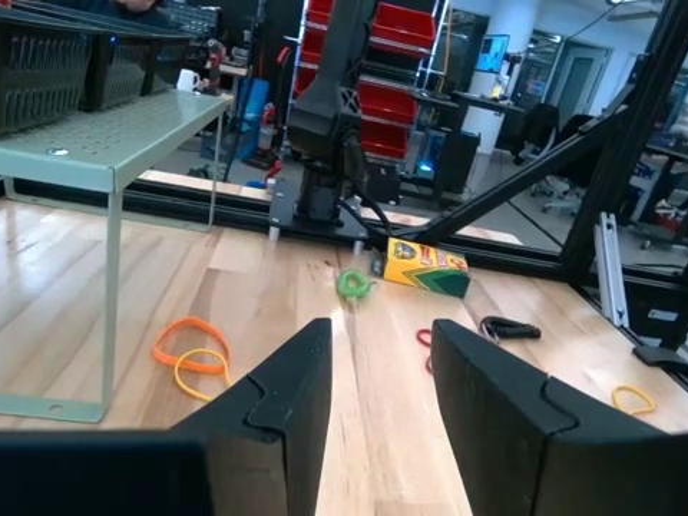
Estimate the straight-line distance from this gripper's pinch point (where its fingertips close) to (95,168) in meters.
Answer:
0.172

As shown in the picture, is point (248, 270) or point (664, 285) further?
point (664, 285)

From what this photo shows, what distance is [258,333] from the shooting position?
0.385 m

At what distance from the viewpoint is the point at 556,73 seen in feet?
12.967

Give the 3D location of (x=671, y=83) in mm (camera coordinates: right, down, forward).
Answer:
(380, -202, 536)

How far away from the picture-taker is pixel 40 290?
0.376 meters

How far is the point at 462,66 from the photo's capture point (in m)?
3.798

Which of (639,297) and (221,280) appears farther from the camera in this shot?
(639,297)

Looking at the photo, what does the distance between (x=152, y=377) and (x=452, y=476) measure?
20.6cm

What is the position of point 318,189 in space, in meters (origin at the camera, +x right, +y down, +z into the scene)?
(-0.031, -0.084, 0.576)

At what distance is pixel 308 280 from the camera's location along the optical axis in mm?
494

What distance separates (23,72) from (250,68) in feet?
11.456

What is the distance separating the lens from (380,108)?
3795 mm

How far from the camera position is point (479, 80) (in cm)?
365.1

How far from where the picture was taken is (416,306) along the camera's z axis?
1.603 feet

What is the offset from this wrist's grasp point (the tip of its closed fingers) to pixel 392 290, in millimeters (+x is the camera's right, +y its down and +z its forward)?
(43, 16, 403)

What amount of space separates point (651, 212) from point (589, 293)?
394.8cm

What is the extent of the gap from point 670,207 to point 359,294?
430.3 centimetres

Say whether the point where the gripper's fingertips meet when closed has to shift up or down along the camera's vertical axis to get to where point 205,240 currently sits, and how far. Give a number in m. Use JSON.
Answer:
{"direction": "up", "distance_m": 0.041}

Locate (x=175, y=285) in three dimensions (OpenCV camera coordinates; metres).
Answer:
(-0.155, 0.026, 0.425)

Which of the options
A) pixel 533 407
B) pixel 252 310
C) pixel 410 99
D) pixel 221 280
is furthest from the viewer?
pixel 410 99

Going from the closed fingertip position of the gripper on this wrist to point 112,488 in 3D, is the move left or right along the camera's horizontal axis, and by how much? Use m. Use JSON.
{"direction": "left", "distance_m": 0.027}

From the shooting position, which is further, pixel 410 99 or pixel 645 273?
pixel 410 99

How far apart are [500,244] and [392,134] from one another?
3.320 m

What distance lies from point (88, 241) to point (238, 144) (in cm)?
287.6

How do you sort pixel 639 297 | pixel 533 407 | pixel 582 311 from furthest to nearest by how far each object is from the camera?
pixel 639 297, pixel 582 311, pixel 533 407

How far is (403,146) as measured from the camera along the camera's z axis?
12.591 ft
